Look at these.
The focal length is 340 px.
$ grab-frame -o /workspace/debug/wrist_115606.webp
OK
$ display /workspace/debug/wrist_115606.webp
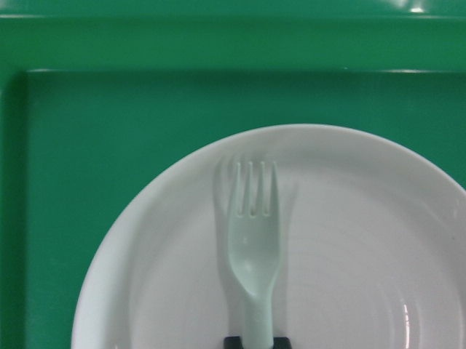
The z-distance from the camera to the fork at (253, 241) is 15 centimeters.
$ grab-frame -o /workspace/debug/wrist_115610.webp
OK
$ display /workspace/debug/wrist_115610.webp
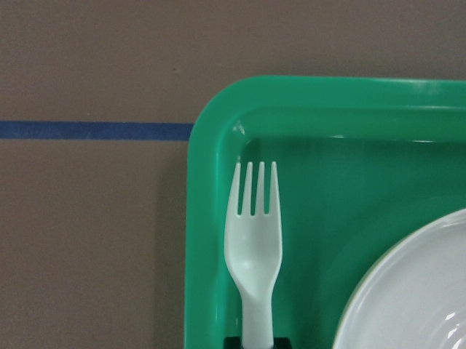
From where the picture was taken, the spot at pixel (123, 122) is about 19 centimeters away.
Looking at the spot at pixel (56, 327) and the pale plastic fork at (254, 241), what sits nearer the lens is the pale plastic fork at (254, 241).
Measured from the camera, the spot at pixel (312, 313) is 19 centimeters away.
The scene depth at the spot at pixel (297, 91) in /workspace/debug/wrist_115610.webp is 15 centimeters.
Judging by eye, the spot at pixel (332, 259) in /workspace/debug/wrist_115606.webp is 15 centimeters from the camera.
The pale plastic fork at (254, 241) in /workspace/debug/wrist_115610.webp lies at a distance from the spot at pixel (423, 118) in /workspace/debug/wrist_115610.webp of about 10 centimeters.
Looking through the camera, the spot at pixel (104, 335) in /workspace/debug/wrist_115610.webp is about 19 centimeters away.
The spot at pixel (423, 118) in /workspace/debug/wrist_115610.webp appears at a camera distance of 16 centimeters.
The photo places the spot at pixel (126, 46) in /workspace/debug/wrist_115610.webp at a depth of 19 centimeters.
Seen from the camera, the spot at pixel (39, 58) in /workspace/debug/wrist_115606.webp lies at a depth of 15 centimeters.
